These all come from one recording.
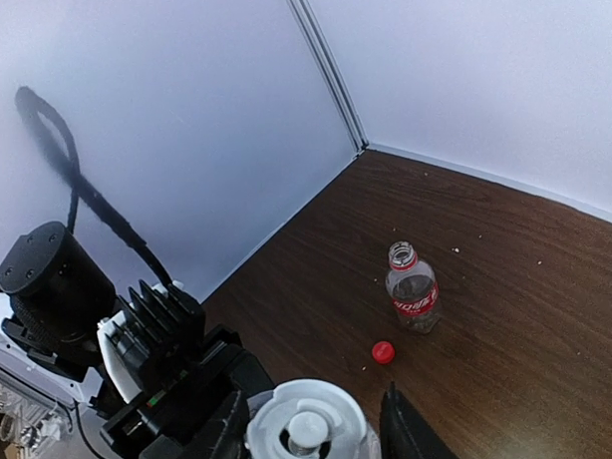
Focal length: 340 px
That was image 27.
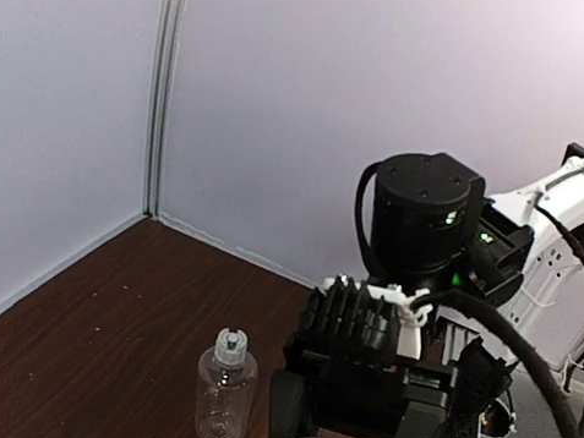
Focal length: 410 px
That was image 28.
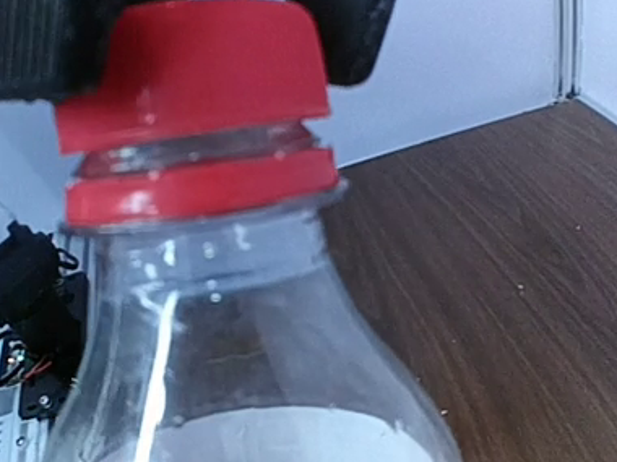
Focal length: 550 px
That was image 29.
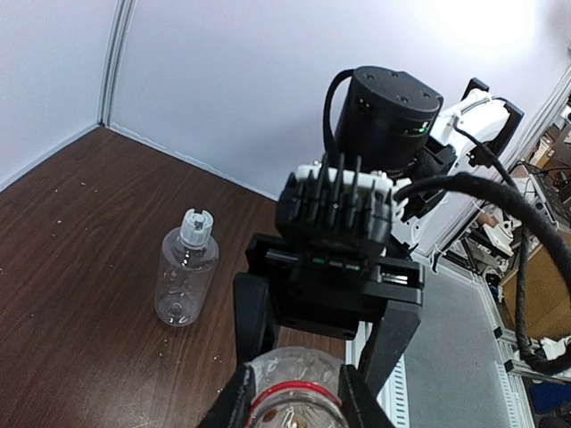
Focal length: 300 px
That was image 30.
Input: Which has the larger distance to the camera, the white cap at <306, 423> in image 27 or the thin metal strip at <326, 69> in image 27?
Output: the thin metal strip
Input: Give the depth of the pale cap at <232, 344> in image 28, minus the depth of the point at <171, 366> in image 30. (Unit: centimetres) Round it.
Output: 6 cm
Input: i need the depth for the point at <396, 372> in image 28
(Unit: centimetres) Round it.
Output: ~20 cm
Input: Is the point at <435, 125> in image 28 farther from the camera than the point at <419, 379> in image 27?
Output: yes
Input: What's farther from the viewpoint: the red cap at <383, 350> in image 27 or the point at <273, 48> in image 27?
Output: the point at <273, 48> in image 27
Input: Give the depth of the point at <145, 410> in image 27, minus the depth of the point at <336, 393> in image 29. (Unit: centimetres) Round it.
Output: 8 cm
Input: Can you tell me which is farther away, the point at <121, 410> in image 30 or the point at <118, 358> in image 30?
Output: the point at <118, 358> in image 30
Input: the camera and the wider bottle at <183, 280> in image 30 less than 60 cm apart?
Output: yes
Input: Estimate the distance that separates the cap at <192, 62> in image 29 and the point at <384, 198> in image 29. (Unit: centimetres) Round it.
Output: ~58 cm
